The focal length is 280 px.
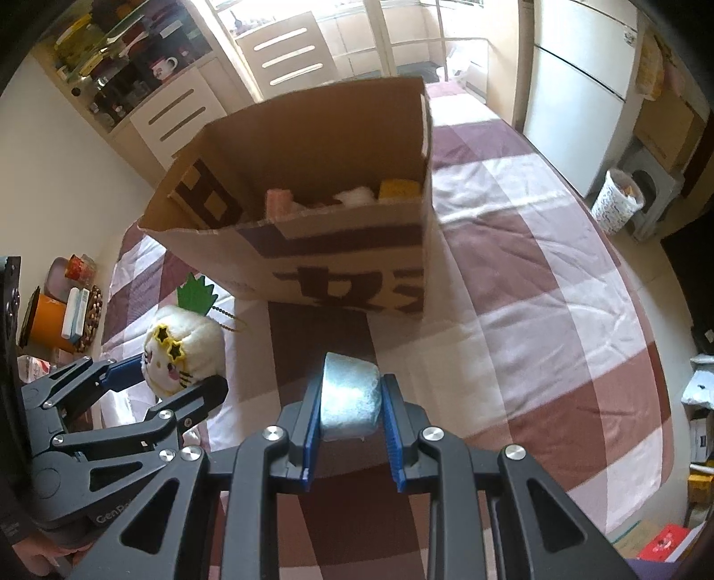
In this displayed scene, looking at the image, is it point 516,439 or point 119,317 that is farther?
point 119,317

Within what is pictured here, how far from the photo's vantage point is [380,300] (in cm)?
22.7

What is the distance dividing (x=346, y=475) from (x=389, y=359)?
12.0 centimetres

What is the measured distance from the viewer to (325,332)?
0.916ft

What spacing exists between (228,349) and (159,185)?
200 millimetres

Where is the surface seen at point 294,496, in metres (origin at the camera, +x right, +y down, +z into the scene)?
(-0.057, 0.190, 0.226)

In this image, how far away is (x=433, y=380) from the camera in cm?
23.7

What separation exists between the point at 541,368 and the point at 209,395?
0.893 feet

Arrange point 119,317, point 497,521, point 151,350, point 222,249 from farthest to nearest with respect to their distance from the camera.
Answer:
point 119,317 > point 222,249 > point 151,350 > point 497,521

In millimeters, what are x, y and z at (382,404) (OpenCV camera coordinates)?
(13, 39, 107)

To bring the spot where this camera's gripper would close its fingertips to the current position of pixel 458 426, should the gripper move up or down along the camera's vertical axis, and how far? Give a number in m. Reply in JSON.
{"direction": "down", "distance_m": 0.069}

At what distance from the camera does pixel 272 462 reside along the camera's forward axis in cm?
7.0

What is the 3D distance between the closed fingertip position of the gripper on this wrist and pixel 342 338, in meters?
0.14

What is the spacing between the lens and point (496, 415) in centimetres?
21.0

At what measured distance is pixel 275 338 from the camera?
0.29 meters

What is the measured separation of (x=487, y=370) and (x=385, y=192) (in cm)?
20.2

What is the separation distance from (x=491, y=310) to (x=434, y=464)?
21.2 cm

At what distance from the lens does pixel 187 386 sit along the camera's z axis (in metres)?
0.13

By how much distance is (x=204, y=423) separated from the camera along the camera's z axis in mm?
277

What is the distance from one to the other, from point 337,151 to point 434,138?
0.656 ft

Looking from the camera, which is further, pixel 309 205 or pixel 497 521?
pixel 309 205

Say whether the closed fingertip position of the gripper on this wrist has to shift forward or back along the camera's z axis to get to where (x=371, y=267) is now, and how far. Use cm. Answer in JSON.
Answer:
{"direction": "forward", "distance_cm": 3.8}

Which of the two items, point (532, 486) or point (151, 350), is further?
point (151, 350)

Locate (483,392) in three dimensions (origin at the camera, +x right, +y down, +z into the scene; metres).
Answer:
(0.121, 0.076, 0.221)

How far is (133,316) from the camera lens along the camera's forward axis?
0.38 metres

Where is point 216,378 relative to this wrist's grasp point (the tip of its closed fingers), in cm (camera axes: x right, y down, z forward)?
(-7.7, 0.3, 0.8)

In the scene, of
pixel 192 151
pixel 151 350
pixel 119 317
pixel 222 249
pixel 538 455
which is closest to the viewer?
pixel 151 350
